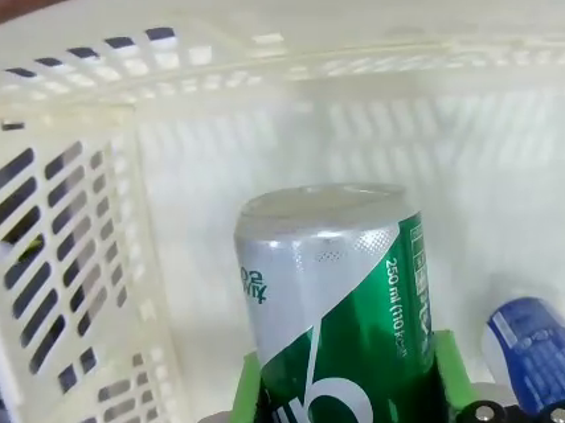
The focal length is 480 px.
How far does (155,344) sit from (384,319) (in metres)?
0.188

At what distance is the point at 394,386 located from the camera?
11.1 centimetres

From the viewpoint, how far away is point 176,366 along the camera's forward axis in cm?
27.1

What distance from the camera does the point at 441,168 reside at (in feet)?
0.793

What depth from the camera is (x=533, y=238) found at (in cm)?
23.9

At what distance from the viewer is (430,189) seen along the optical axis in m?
0.244

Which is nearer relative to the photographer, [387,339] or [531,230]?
[387,339]

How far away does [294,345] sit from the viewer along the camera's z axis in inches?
4.45

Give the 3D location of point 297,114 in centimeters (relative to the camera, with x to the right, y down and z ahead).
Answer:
(0.7, -5.0, 24.5)

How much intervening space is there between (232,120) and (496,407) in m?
0.192

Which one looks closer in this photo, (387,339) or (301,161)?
(387,339)

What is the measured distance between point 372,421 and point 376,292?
0.110 feet

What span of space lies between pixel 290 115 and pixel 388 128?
0.051 meters

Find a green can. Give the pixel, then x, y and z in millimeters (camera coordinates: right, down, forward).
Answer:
(346, 365), at (15, 37, 109)

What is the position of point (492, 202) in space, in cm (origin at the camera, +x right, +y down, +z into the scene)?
(11.2, -0.5, 24.0)

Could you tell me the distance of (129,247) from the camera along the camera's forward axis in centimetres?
25.5

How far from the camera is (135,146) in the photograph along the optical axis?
25.3 centimetres
